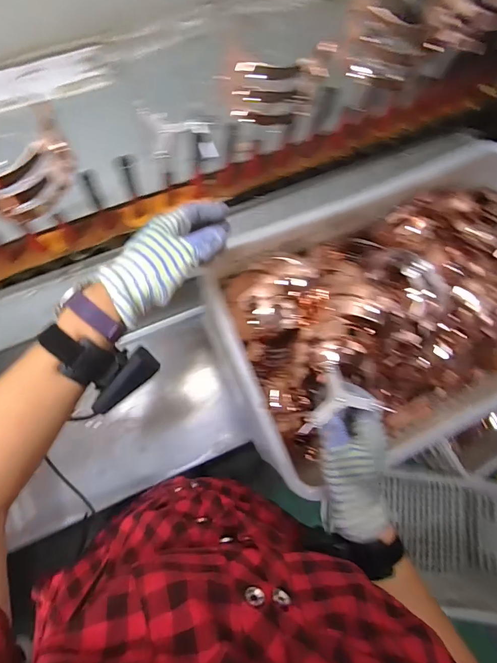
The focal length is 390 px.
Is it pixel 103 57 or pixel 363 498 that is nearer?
pixel 363 498

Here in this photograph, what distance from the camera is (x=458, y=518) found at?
1384mm

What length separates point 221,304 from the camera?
1.677ft

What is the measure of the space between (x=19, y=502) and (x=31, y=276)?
404mm

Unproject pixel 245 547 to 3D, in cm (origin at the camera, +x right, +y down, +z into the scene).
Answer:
(-0.3, 16.9, 31.8)

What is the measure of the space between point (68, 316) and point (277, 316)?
288mm

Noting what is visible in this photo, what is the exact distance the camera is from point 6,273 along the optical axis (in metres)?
0.588

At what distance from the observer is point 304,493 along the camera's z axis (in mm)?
479

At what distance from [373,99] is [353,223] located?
0.200 meters

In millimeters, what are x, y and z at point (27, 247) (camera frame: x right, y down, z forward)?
(-344, -132, 578)

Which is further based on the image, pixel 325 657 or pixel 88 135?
pixel 88 135

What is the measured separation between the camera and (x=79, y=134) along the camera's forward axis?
2.250 feet

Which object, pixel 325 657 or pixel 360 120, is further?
pixel 360 120

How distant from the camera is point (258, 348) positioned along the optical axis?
53.2cm

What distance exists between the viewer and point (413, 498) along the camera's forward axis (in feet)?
4.840

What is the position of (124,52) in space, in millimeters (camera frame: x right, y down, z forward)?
(-235, -529, 696)

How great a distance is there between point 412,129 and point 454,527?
4.247 ft

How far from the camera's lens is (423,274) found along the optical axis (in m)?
0.588

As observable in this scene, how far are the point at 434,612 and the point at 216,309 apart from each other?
15.60 inches

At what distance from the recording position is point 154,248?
33.5cm

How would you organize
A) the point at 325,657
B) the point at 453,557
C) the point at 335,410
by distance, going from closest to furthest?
the point at 325,657 < the point at 335,410 < the point at 453,557

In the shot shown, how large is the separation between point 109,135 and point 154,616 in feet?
2.439

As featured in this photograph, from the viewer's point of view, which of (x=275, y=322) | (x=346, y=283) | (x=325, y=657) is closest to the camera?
(x=325, y=657)
